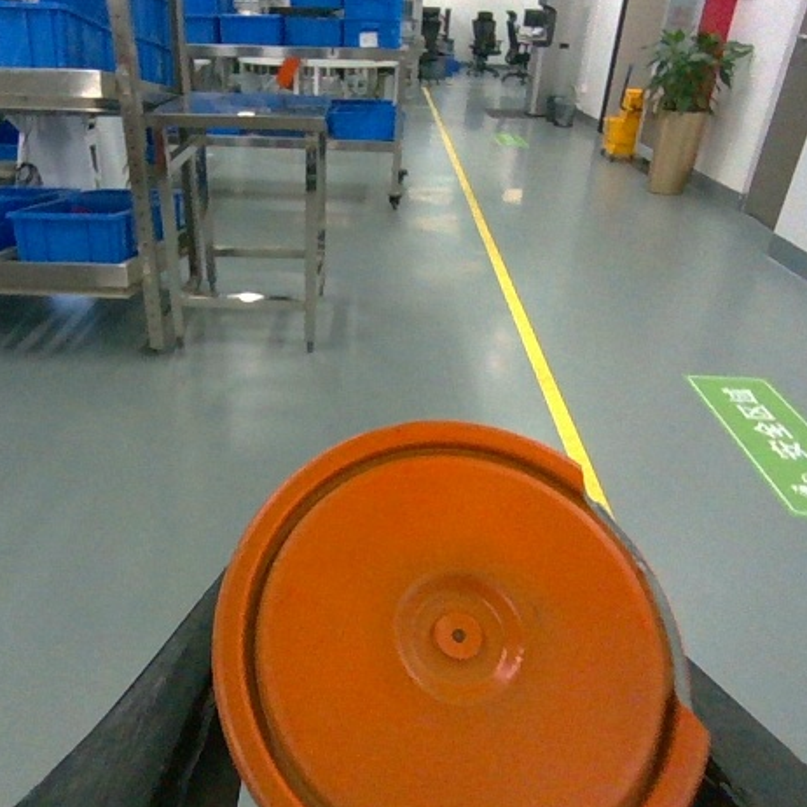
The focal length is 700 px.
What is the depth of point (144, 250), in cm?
224.5
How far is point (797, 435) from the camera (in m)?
2.041
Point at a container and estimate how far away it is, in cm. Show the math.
Pixel: (441, 624)
Edges: (215, 623), (673, 623)
Size in pixels = 673 - 215 = 458 px
Physical size ≈ 4.5 cm
Distance from the camera = focal length * physical size / size in pixels = 700 * 4.5 / 458 = 6.9 cm
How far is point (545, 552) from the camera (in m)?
0.069
